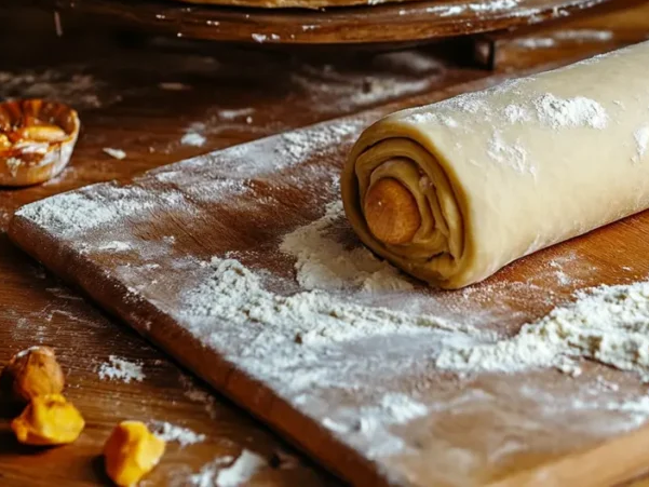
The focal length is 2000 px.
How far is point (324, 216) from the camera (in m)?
0.825
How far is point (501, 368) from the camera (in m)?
0.714
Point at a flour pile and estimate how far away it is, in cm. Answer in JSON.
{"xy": [618, 340], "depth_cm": 72.8}
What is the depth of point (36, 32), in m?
1.090
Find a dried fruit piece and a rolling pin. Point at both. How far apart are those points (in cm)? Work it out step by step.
Dried fruit piece: at (49, 422), depth ≈ 68.7 cm
Rolling pin: at (635, 125), depth ≈ 80.1 cm
Gap in the image plane ≈ 23.1 cm
Depth gap = 80.1 − 68.7 = 11.4 cm
Total distance = √(gap in the image plane² + depth gap²) = √(23.1² + 11.4²) = 25.8 cm
